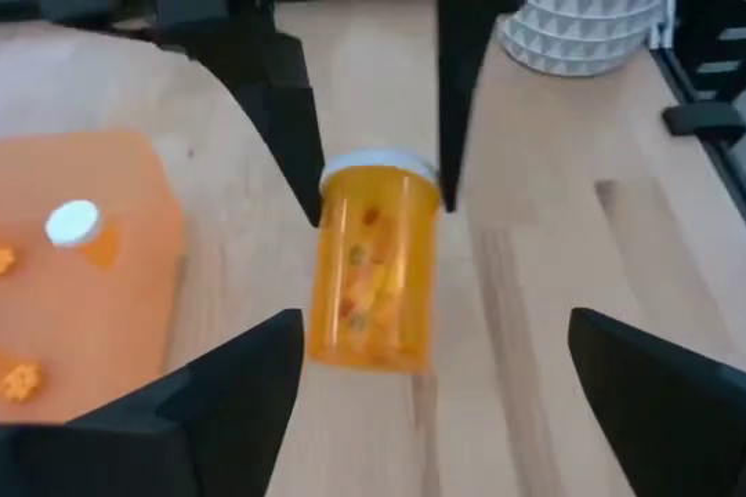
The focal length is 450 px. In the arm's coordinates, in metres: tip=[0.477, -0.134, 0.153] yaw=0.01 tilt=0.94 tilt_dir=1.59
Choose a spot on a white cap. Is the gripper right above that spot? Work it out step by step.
White cap: at (73, 221)
Going straight down, the gripper lands at: (421, 446)
Offset right in the image ≈ -0.181 m
Offset up in the image ≈ 0.098 m
Image right, in the arm's axes = (cos(yaw), sin(yaw)) = (cos(0.01), sin(0.01)) = (1.000, 0.010)
Image up, in the arm's axes = (-sin(yaw), cos(yaw)) = (-0.010, 1.000)
Move = offset right × image right + offset up × image up = -0.181 × (1.000, 0.010) + 0.098 × (-0.010, 1.000) = (-0.182, 0.096) m
Goal = tip + move = (0.477, -0.134) + (-0.182, 0.096) = (0.295, -0.038) m
Length of the move = √((-0.182)² + 0.096²) = 0.206 m
Lined up (within 0.02 m)? 0.206 ≥ 0.02, so no
